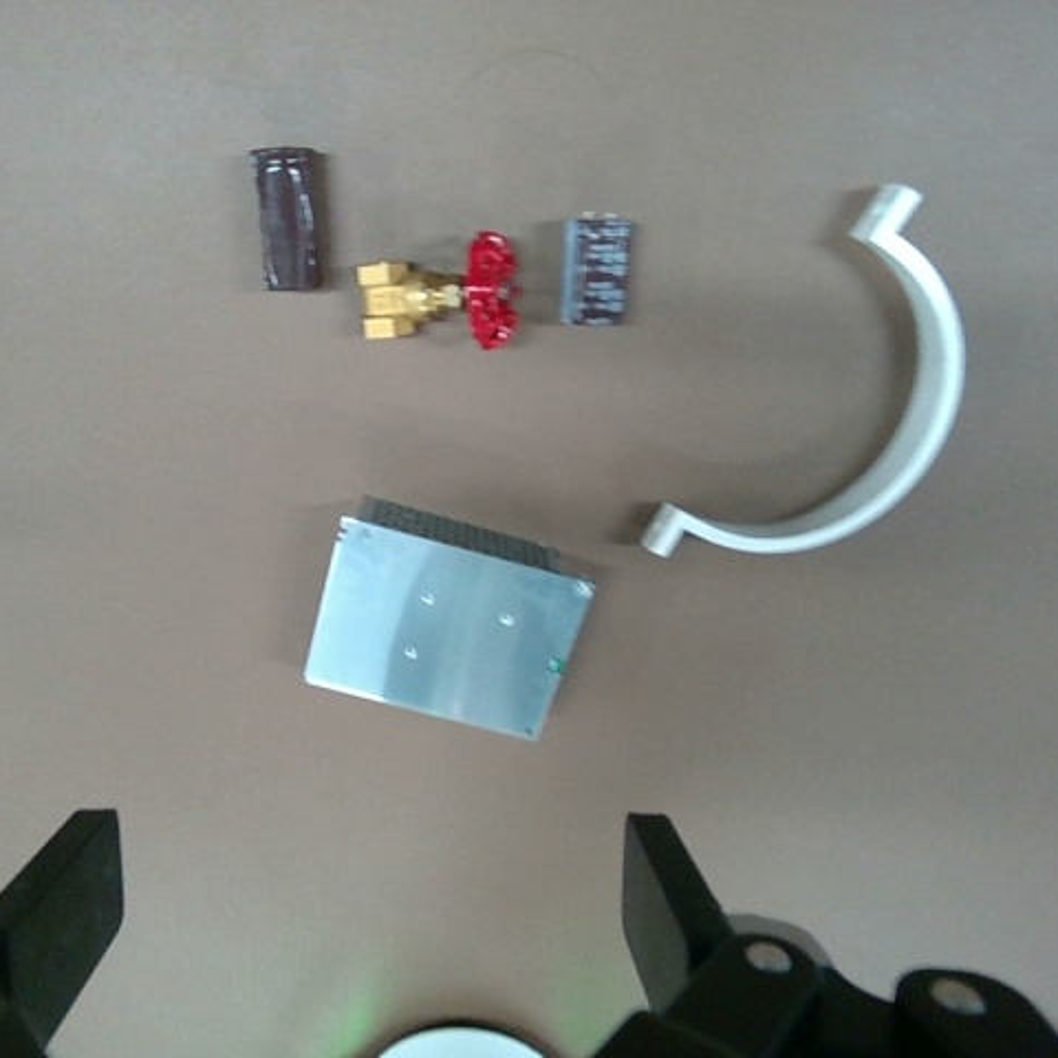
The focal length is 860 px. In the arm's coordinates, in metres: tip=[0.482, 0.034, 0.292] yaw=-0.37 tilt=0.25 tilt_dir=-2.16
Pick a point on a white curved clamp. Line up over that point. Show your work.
White curved clamp: at (931, 413)
Spot straight below the gripper: (435, 469)
Error right in the image ≈ 0.239 m
Error up in the image ≈ 0.031 m
Image right, in the arm's axes = (cos(yaw), sin(yaw)) = (cos(-0.37), sin(-0.37)) = (0.932, -0.362)
Image up, in the arm's axes = (-sin(yaw), cos(yaw)) = (0.362, 0.932)
Move = error right * image right + error up * image up = 0.239 * (0.932, -0.362) + 0.031 * (0.362, 0.932) = (0.234, -0.058) m
Target = tip + move = (0.482, 0.034) + (0.234, -0.058) = (0.716, -0.024) m
Length of the move = sqrt(0.234^2 + (-0.058)^2) = 0.241 m
Lined up to begin with (within 0.02 m)? 0.241 >= 0.02, so no
